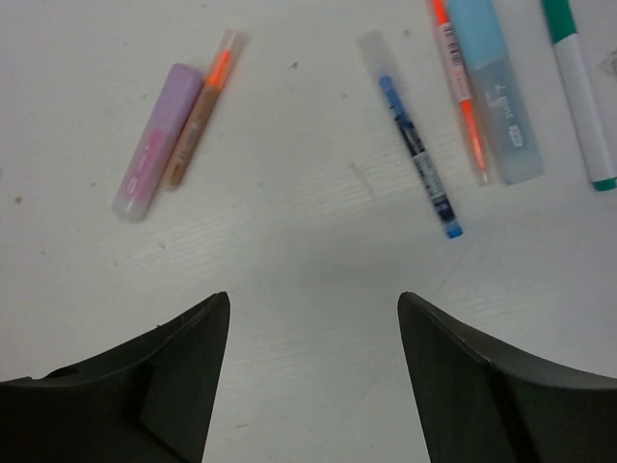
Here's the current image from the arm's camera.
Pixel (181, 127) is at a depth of 0.26 meters.
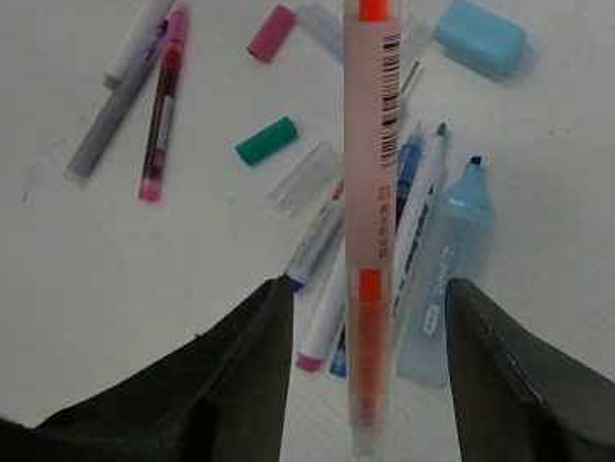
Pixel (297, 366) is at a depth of 0.30 meters.
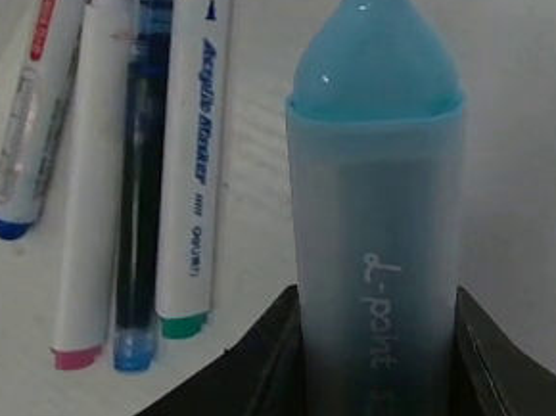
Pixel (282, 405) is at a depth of 0.09 meters.
